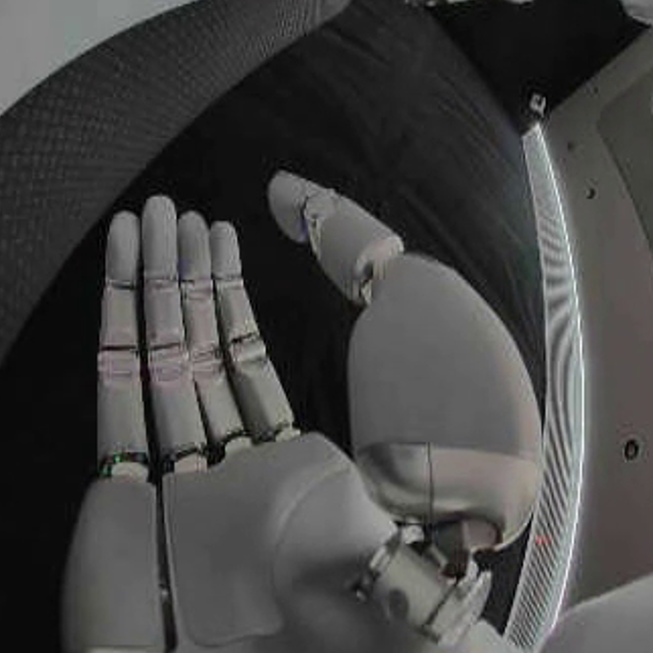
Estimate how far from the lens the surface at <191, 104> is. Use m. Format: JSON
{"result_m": 0.250}
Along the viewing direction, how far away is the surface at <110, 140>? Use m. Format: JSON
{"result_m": 0.160}
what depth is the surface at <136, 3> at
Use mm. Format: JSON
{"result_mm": 92}
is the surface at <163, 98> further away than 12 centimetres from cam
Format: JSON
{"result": true}
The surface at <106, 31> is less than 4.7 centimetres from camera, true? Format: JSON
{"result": false}
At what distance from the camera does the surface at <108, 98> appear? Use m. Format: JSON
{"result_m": 0.128}
